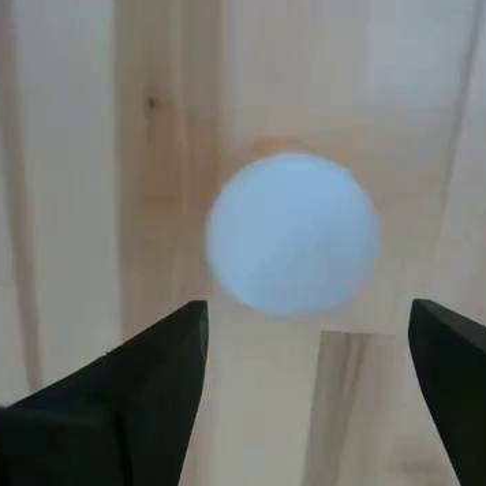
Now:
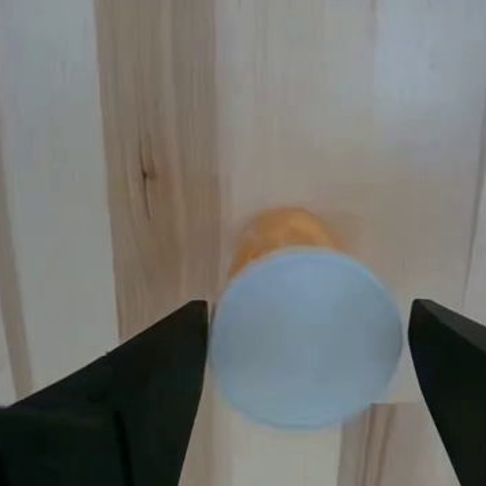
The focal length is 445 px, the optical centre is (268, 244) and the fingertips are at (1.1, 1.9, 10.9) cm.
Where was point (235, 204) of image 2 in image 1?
[233, 134]
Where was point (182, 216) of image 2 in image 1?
[184, 145]
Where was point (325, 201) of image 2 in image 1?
[314, 137]
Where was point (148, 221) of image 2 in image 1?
[151, 147]
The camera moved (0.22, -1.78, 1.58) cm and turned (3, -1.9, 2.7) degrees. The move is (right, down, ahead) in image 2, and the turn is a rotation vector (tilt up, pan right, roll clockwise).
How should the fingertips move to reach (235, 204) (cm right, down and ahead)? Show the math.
Match in image 1: (233, 134)
Lens distortion: small
With the camera's turn undone = (233, 134) rotated by (-3, 1.9, -2.7) degrees = (244, 160)
Parallax in y = 160 - 204 = -44 px
Pixels from centre = 160 - 244 = -84 px
Depth = (focal length × move down - pixels from centre × move ahead) / parallax = (445 × (-1.78) - (-84) × 1.58) / (-44) = (-792.1 - (-132.72)) / (-44) = -659.38 / (-44) = 15.0 cm
Right of the camera = (x - centre x) × depth / focal length = (235 - 268) × 15.0 / 445 = -1.1 cm
Down from the camera = (y - centre y) × depth / focal length = (204 - 244) × 15.0 / 445 = -1.3 cm
From the fingertips = (right, down, depth) - fingertips = (-1.1, -1.3, 15.0) - (1.1, 1.9, 10.9) = (-2.2, -3.2, 4.1) cm
Is that point where the fingertips would close? no
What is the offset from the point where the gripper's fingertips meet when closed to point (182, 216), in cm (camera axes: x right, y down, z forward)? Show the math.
Match in image 1: (184, 145)
Lens distortion: small
With the camera's turn undone = (184, 145) rotated by (-3, 1.9, -2.7) degrees = (196, 173)
Parallax in y = 173 - 216 = -43 px
Pixels from centre = 173 - 244 = -71 px
Depth = (focal length × move down - pixels from centre × move ahead) / parallax = (445 × (-1.78) - (-71) × 1.58) / (-43) = (-792.1 - (-112.18)) / (-43) = -679.92 / (-43) = 15.8 cm
Right of the camera = (x - centre x) × depth / focal length = (182 - 268) × 15.8 / 445 = -3.1 cm
Down from the camera = (y - centre y) × depth / focal length = (216 - 244) × 15.8 / 445 = -1.0 cm
From the fingertips = (right, down, depth) - fingertips = (-3.1, -1.0, 15.8) - (1.1, 1.9, 10.9) = (-4.2, -2.9, 4.9) cm
Is that point where the fingertips would close? no
